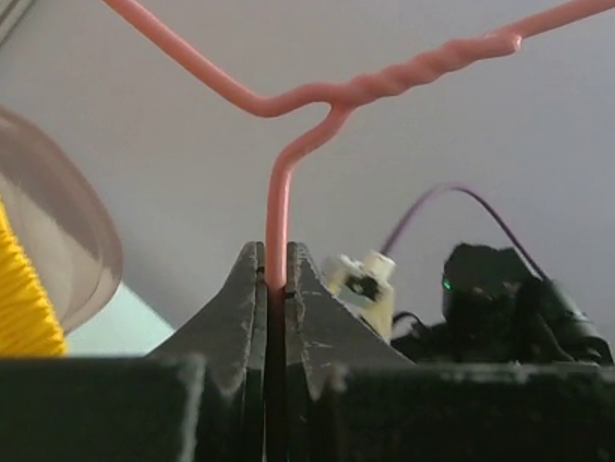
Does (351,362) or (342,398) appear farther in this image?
(351,362)

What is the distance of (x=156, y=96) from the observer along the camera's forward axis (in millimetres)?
842

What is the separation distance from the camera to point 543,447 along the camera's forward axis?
0.033 m

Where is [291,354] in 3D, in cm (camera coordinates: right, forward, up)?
(-0.2, 8.2, -1.7)

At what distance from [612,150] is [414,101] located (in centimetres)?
28.2

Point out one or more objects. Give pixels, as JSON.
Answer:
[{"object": "pink wire", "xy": [276, 213]}]

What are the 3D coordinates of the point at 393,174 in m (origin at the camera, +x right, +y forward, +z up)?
(0.125, 0.859, 0.083)

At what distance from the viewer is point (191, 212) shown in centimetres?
91.0

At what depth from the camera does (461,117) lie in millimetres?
819

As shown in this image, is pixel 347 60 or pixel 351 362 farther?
pixel 347 60

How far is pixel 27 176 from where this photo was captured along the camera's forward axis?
80.0 cm

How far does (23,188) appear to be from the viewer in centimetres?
79.9

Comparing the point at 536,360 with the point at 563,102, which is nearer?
the point at 536,360

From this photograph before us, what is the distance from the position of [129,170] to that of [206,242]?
6.43 inches

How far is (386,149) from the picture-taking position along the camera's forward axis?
84.5 centimetres

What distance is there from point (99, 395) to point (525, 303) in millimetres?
508

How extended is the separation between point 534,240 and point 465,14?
1.136ft

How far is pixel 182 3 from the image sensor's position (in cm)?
78.7
